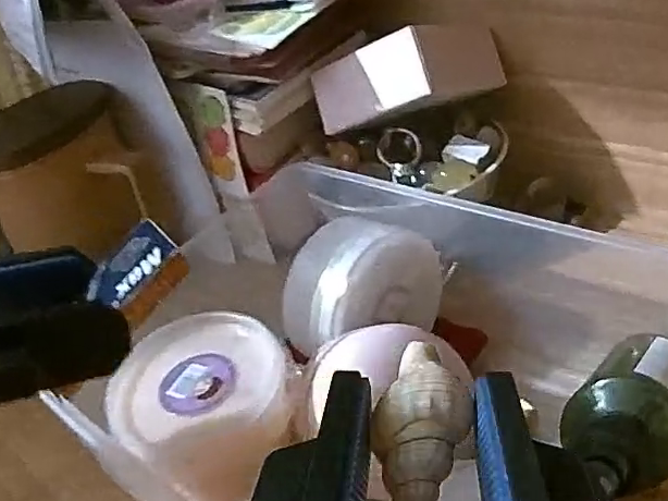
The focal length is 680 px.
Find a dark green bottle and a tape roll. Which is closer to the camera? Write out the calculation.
Dark green bottle: pixel (628, 405), depth: about 18.7 cm
Tape roll: pixel (361, 275), depth: about 24.8 cm
Compare the depths: 18.7 < 24.8
Closer: dark green bottle
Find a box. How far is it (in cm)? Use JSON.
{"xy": [138, 275], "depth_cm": 15.2}
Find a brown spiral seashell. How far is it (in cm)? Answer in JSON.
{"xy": [418, 432], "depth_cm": 11.7}
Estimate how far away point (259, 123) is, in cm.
32.6
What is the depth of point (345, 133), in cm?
34.3
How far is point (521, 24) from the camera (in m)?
0.337
